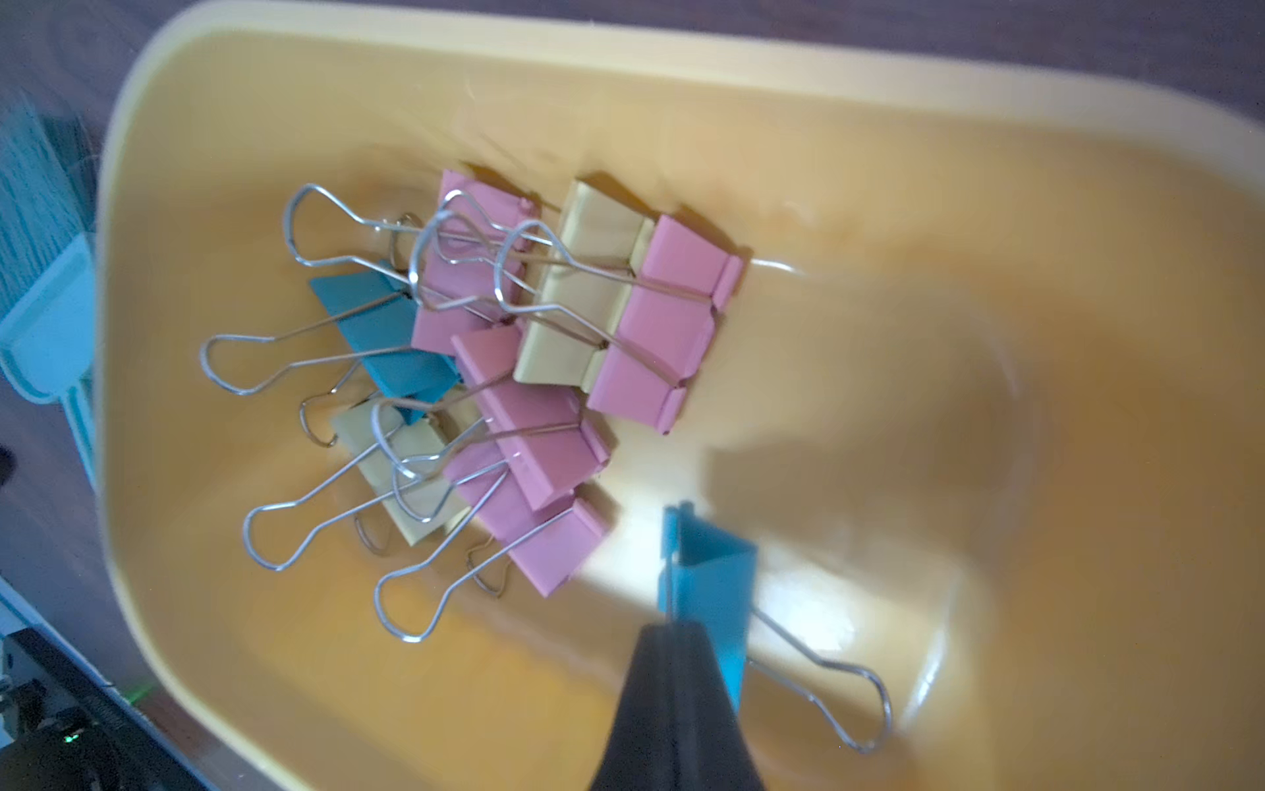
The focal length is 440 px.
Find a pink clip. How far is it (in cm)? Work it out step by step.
Position in the image: (555, 459)
Edge pixels: (489, 328), (574, 487)
Size in pixels = sqrt((574 - 489)^2 + (487 - 328)^2) = 180 px
Physical size: about 5.3 cm
Depth = focal length * physical size / size in pixels = 440 * 5.3 / 180 = 13.0 cm
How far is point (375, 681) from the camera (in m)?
0.135
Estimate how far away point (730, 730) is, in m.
0.067
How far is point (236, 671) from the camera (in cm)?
12.5
